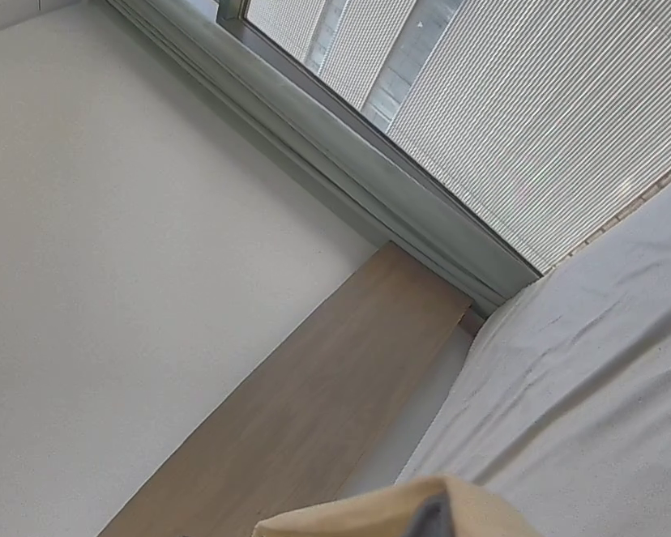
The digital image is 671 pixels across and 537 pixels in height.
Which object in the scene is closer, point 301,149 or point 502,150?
point 502,150

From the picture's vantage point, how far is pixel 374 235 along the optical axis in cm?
160.2

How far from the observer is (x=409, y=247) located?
151.0 cm

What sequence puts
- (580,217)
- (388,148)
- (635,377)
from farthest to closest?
1. (388,148)
2. (580,217)
3. (635,377)

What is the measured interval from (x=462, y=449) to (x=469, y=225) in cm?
77.5

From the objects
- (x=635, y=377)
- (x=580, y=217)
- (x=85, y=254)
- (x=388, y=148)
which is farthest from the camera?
(x=388, y=148)

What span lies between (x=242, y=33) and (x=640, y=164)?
1.60m

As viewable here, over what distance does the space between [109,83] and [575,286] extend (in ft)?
6.43

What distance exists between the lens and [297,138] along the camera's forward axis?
1533 millimetres

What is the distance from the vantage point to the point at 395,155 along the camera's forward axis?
4.906ft

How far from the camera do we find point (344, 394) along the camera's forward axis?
3.975 ft

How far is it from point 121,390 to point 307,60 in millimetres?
1312

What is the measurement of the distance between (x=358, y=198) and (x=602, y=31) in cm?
96.1

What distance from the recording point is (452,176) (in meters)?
1.42

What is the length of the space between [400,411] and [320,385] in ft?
0.85

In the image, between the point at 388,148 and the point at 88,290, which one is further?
the point at 388,148

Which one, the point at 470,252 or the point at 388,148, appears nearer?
the point at 470,252

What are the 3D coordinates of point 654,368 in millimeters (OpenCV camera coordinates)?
(400, 132, 424)

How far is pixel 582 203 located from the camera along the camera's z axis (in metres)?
1.14

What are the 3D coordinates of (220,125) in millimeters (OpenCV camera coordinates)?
(-504, -591, 1766)

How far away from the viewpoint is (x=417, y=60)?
4.190 ft

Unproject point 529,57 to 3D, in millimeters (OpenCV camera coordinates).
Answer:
(521, -615, 1028)

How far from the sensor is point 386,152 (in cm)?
149.5
